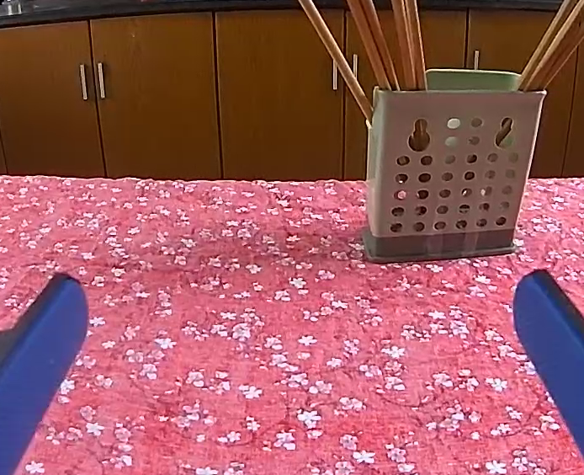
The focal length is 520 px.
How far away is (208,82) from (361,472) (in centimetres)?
129.6

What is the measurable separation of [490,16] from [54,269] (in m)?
1.362

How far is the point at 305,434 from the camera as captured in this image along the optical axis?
255 mm

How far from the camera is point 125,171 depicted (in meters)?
1.511

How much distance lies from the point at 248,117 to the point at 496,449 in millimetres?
1302

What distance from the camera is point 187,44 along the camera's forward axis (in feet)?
4.337

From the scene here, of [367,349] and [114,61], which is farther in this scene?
[114,61]

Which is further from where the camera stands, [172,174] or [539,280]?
[172,174]

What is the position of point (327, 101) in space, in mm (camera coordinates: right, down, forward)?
(101, -382, 1421)

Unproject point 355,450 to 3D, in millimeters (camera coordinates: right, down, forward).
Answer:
(31, 108, 244)

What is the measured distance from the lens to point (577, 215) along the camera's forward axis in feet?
1.463

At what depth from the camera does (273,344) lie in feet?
1.041

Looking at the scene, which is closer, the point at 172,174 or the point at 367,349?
the point at 367,349

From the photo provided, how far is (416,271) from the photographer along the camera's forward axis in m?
0.382

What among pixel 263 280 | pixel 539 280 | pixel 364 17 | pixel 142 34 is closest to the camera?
pixel 539 280

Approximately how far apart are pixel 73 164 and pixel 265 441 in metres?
1.443

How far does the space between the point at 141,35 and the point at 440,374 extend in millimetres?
1294

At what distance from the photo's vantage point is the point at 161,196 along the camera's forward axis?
19.41 inches

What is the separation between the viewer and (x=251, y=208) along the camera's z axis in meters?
0.475

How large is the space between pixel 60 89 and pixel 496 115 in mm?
1367

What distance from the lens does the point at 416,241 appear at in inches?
15.33

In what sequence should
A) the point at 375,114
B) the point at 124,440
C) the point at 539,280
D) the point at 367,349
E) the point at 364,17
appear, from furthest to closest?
1. the point at 375,114
2. the point at 367,349
3. the point at 364,17
4. the point at 124,440
5. the point at 539,280

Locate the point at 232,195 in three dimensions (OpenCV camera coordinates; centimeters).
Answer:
(-5.7, -4.0, 49.6)
